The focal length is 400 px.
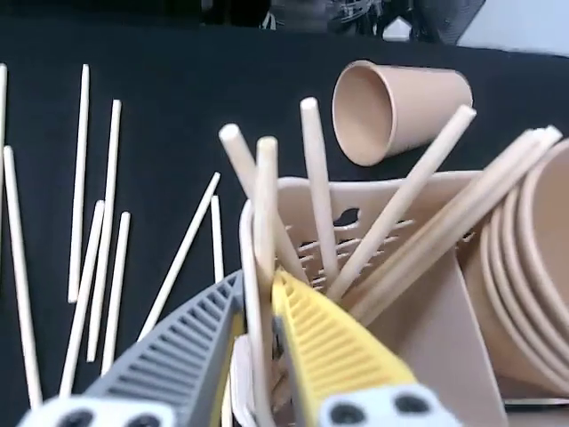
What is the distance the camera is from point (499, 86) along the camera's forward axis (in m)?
0.388

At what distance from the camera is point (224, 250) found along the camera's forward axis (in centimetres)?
28.3

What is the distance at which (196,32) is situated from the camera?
1.204 ft

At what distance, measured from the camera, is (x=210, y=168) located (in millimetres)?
308

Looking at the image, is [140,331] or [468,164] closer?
[140,331]

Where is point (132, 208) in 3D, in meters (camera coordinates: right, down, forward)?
(-0.100, 0.000, 0.285)

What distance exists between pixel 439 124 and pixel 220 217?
0.183 metres

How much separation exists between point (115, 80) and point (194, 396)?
31.0 cm

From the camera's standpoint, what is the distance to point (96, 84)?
32.7 centimetres

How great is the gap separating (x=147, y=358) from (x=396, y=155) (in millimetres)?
293

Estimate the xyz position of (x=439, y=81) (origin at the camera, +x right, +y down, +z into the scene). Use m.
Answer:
(0.127, -0.097, 0.312)

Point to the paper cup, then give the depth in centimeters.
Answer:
(400, 107), 28.1 centimeters

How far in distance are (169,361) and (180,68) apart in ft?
1.003

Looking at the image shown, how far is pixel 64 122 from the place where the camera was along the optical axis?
308mm

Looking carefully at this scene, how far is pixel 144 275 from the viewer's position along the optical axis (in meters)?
0.267

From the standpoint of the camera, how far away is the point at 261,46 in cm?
37.1
